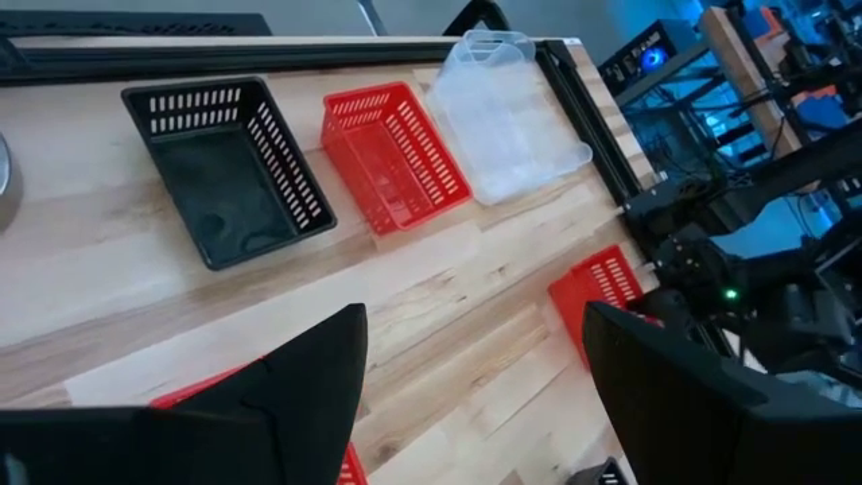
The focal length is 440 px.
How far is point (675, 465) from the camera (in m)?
0.072
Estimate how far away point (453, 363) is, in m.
0.465
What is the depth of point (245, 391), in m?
0.063
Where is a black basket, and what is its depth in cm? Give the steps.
Pixel: (249, 201)
Opposite edges: (192, 84), (274, 248)
Size in the image = √((274 − 192)² + (248 − 84)²) = 183 px
True size ≈ 15.3 cm
Depth = focal length × true size ÷ size in the image = 440 × 15.3 ÷ 183 = 36.8 cm
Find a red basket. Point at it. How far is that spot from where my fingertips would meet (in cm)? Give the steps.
Where the fingertips would meet: pixel (475, 323), depth ≈ 11.0 cm
Red basket: pixel (393, 162), depth ≈ 51.3 cm
Ahead = object depth − fingertip depth = 51.3 − 11.0 = 40.3 cm
Right of the fingertips ≈ -5.9 cm
Down from the fingertips ≈ -11.9 cm
Distance = √(ahead² + right² + down²) = √(40.3² + (-5.9)² + (-11.9)²) = 42.4 cm
